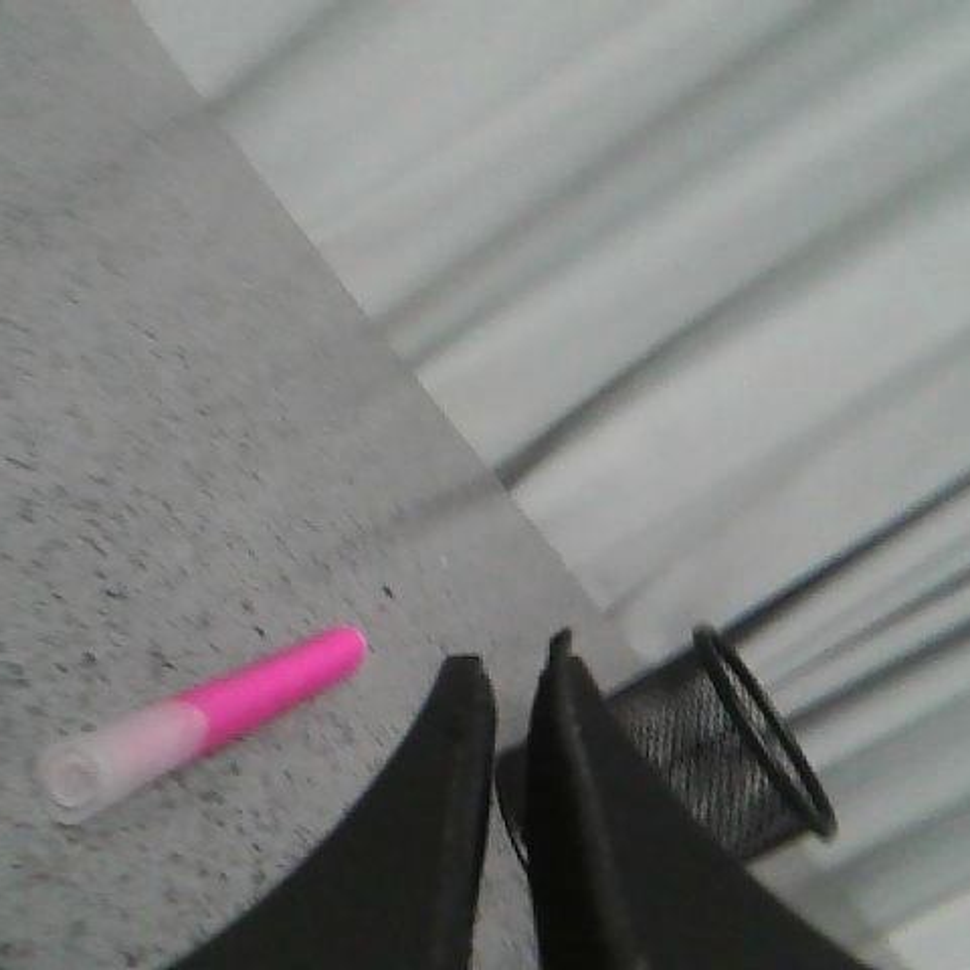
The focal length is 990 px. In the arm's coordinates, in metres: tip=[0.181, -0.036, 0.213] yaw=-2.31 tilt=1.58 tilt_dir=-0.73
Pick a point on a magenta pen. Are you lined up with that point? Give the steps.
Magenta pen: at (93, 768)
Spot straight below the gripper: (514, 728)
Gap right in the picture ≈ -0.002 m
Gap up in the picture ≈ 0.081 m, after correcting for the viewing angle (in raw pixels, the point is below the landing spot)
Picture right, in the arm's axes = (cos(yaw), sin(yaw)) = (cos(-2.31), sin(-2.31)) = (-0.674, -0.739)
Picture up, in the arm's axes = (-sin(yaw), cos(yaw)) = (0.739, -0.674)
Move = gap right × picture right + gap up × picture up = -0.002 × (-0.674, -0.739) + 0.081 × (0.739, -0.674) = (0.061, -0.053) m
New position = tip + move = (0.181, -0.036) + (0.061, -0.053) = (0.242, -0.089) m
Length of the move = √(0.061² + (-0.053)²) = 0.081 m
Lined up (within 0.02 m)? 0.081 ≥ 0.02, so no
